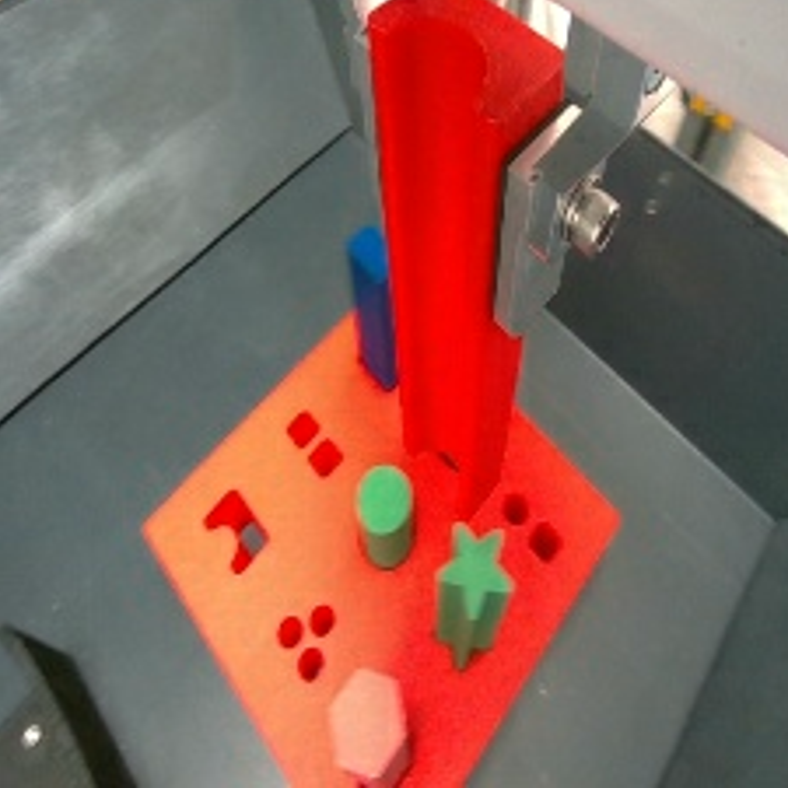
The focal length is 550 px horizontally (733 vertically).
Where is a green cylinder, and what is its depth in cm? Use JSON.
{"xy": [386, 520], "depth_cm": 31.8}
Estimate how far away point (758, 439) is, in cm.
40.7
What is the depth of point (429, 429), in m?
0.233
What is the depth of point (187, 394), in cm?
46.3
